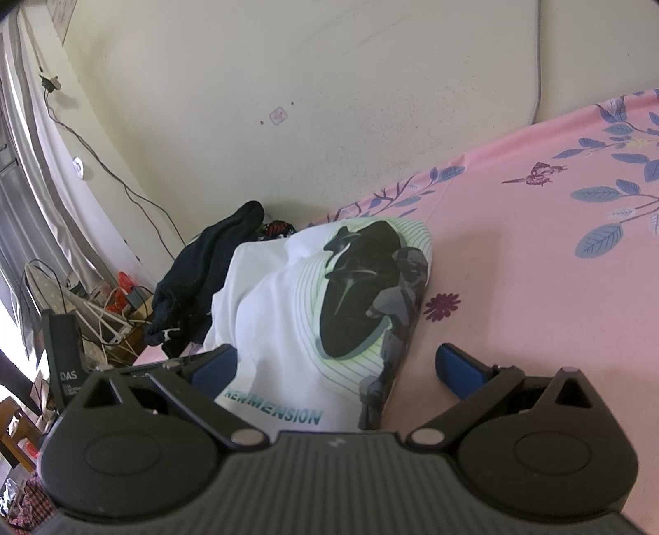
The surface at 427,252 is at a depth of 7.5 in.
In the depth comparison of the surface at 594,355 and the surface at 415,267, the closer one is the surface at 594,355.
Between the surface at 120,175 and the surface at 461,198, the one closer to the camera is the surface at 461,198.
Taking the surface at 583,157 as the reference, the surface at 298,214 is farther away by 15.4 in.
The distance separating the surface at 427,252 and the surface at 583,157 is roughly 9.3 in.
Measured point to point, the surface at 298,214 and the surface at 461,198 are 14.7 in apart.
